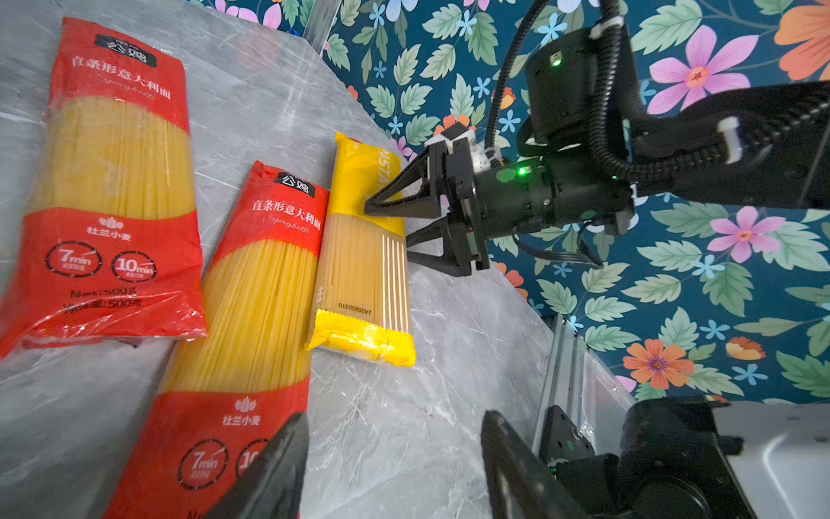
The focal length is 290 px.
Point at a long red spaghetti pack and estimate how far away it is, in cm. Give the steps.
Position in the image: (234, 384)
Edges: (188, 341), (308, 391)
Size in the image = sqrt((308 - 188)**2 + (391 - 341)**2) = 130 px
Physical size ~ 7.8 cm
Depth = focal length * physical size / size in the image = 290 * 7.8 / 130 = 17.4 cm
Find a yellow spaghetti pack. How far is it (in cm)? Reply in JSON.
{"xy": [361, 319], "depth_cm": 22.5}
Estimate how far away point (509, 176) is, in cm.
23.4
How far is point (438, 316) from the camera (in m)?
0.347
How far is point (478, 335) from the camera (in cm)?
36.9
